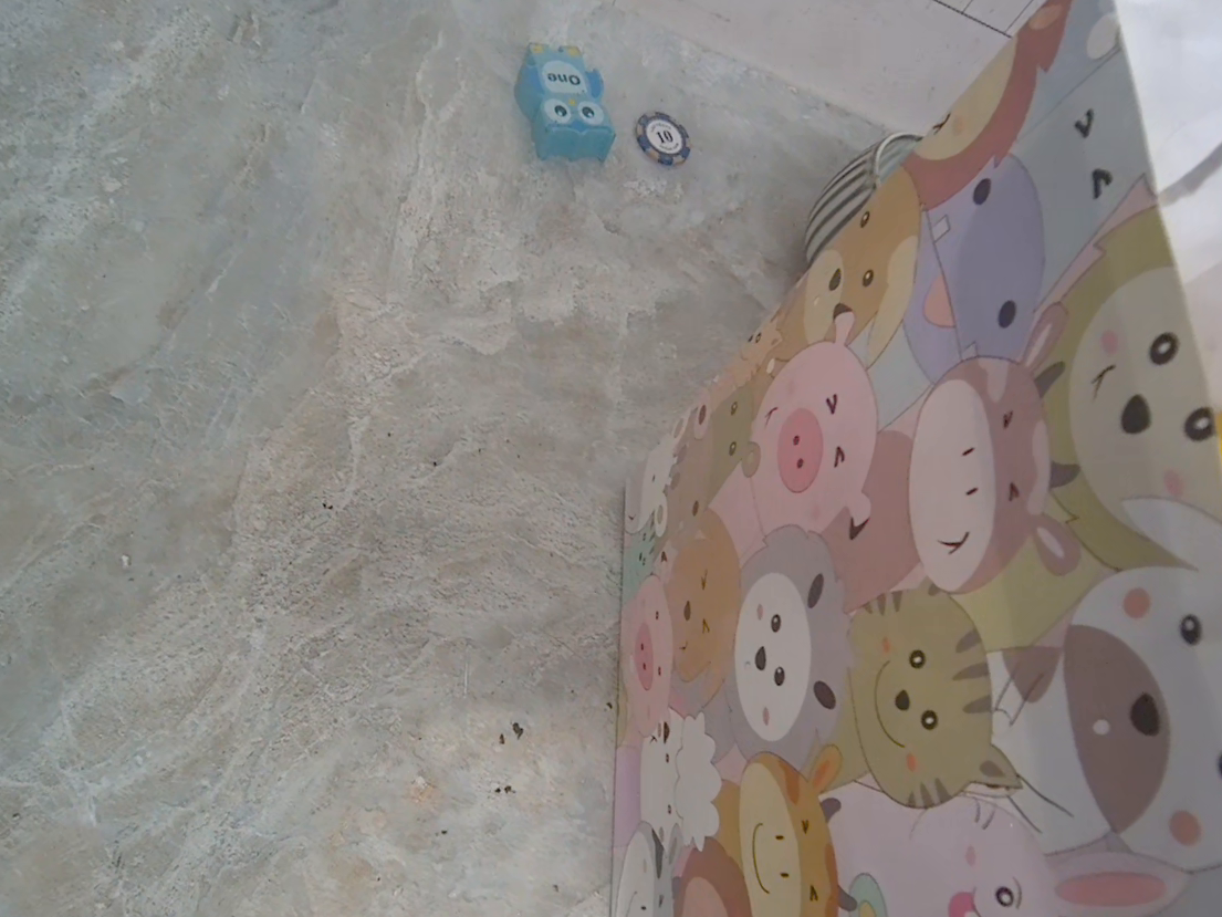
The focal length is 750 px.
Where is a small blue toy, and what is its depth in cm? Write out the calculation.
Position in the image: (557, 86)
Endpoints: (550, 47), (575, 157)
Apparent size = √((575 − 550)² + (157 − 47)²) = 113 px
Actual size ≈ 7.0 cm
Depth = focal length × actual size ÷ apparent size = 750 × 7.0 ÷ 113 = 46.5 cm
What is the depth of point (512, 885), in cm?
31.8
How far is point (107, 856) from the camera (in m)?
0.280
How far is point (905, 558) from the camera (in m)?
0.194
